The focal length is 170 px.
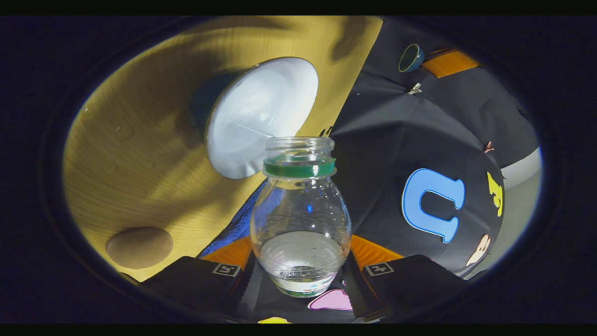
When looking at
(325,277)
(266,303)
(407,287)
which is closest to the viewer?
(407,287)

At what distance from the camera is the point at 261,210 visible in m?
0.091

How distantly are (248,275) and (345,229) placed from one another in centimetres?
6.5

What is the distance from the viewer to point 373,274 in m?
0.063

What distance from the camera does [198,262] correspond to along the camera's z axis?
6.8 cm

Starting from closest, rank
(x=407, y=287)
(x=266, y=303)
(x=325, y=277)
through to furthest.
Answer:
(x=407, y=287) < (x=325, y=277) < (x=266, y=303)

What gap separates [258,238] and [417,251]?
0.555 meters

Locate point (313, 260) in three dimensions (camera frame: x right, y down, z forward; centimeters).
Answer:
(0.9, 5.9, 8.1)

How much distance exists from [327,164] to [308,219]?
0.033 metres

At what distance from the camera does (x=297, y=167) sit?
0.078m

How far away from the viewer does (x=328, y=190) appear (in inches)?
3.49

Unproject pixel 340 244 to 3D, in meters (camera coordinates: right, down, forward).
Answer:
(0.025, 0.049, 0.084)

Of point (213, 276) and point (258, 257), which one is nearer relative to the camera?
point (213, 276)

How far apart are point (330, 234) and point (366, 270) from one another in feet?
0.107

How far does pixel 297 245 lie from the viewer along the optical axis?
3.18 inches

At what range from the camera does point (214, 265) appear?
0.225 ft

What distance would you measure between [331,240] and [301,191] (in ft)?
0.117

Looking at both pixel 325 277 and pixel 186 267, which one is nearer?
pixel 186 267

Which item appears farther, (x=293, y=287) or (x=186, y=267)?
(x=293, y=287)

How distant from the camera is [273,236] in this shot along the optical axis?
0.084 metres

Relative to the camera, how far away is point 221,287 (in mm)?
50

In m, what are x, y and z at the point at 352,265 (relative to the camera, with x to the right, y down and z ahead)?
(0.035, 0.068, 0.084)
